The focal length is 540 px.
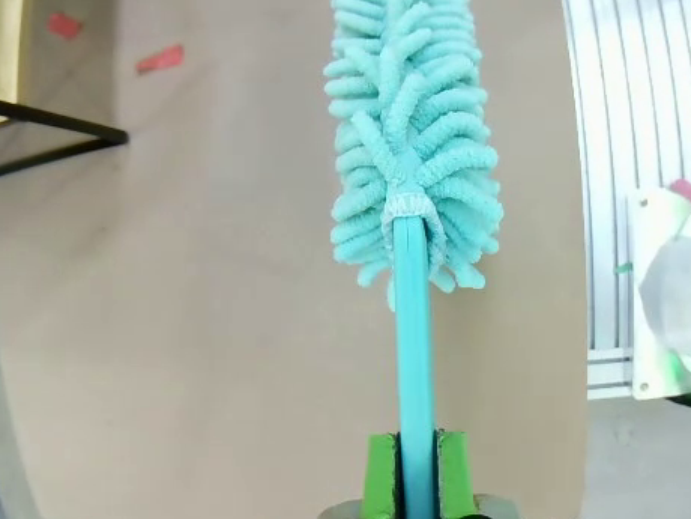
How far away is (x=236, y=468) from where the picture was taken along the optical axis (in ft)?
1.581

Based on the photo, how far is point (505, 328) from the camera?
1.439ft

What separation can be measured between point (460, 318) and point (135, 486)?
36.9 centimetres

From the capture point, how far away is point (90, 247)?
0.489 metres

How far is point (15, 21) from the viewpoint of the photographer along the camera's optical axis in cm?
31.2

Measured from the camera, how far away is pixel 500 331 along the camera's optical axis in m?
0.439

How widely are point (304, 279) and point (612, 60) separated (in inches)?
16.36

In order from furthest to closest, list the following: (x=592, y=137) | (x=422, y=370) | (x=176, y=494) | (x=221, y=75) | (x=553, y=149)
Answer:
(x=592, y=137), (x=176, y=494), (x=221, y=75), (x=553, y=149), (x=422, y=370)

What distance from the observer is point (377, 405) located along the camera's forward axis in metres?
0.458

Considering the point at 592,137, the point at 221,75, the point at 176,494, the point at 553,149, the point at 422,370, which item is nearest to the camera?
the point at 422,370

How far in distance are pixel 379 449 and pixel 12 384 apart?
0.547 m

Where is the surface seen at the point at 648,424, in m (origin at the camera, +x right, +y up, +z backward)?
(0.757, -0.404, -1.176)

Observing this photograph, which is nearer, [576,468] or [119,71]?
[576,468]

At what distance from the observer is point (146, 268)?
0.481 metres

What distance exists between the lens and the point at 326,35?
44.3cm

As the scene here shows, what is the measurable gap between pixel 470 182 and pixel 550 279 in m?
0.300

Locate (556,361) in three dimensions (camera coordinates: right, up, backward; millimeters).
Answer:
(179, -85, -435)

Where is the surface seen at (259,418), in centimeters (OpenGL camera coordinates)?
(-7.9, -14.2, -47.5)

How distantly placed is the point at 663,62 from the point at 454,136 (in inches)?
20.59

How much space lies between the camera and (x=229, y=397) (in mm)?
477

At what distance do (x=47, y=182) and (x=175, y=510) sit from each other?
1.164 feet
